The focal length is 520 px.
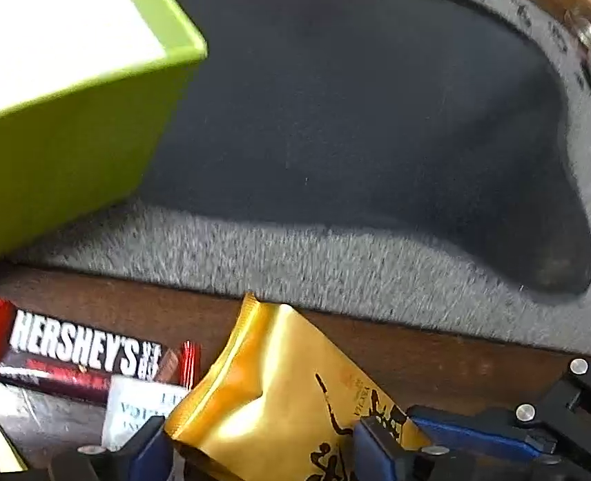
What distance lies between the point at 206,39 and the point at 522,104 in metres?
0.277

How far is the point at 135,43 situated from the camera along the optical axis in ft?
0.523

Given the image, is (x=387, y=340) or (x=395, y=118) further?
(x=395, y=118)

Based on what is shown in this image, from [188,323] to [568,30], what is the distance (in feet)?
1.942

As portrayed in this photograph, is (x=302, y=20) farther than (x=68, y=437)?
Yes

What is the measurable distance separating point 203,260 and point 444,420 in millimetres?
120

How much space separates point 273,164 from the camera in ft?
0.843

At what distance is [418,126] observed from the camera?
32.2 centimetres

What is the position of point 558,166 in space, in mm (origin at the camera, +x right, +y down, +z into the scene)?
(226, -69, 400)

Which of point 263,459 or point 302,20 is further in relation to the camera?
point 302,20

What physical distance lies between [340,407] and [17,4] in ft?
0.798

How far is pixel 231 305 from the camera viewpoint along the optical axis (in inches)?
8.63

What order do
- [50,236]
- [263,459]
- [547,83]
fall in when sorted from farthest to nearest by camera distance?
[547,83]
[50,236]
[263,459]

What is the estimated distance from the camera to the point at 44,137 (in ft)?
0.418

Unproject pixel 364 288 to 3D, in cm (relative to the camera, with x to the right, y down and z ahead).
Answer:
(3.4, 2.3, 25.5)

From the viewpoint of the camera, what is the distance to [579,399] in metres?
0.166

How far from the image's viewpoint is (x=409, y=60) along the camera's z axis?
0.348 metres

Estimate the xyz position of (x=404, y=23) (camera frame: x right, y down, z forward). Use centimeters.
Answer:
(8.4, -16.7, 36.5)

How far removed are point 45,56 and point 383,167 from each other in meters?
0.191

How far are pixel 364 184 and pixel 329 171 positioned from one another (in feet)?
0.072

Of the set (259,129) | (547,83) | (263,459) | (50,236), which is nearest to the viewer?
(263,459)

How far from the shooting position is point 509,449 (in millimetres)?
163

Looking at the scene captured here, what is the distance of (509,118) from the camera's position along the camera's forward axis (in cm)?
38.5
